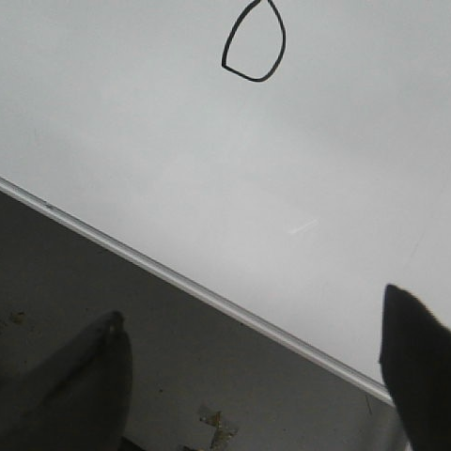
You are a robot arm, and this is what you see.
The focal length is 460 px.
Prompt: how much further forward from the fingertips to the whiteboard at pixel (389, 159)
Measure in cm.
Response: 24.7

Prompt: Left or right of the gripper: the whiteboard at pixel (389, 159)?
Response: right

